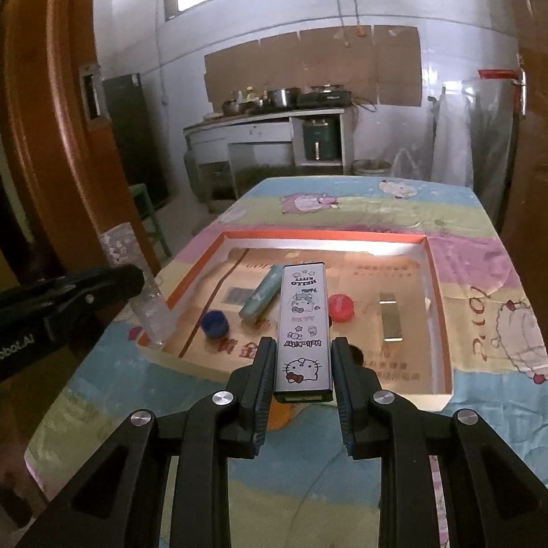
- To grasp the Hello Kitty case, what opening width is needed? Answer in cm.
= 2.3
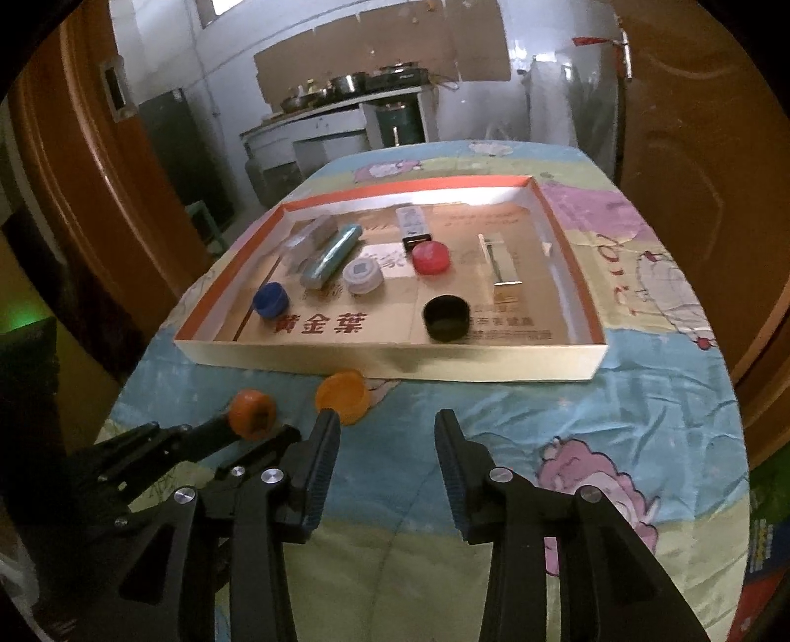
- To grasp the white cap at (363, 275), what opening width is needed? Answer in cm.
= 2.8
